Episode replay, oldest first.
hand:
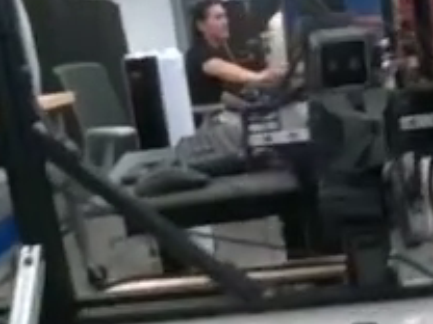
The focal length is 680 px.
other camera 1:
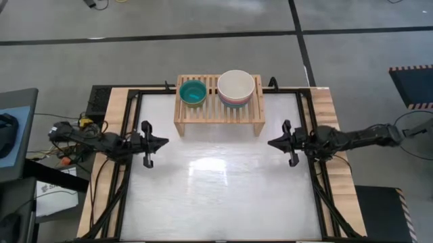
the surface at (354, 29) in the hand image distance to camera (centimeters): 58.1
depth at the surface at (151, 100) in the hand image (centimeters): 258.6
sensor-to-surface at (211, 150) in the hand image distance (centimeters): 164.0
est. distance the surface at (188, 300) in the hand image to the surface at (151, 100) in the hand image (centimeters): 177.4
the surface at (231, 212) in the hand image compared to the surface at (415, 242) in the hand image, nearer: surface at (415, 242) in the hand image
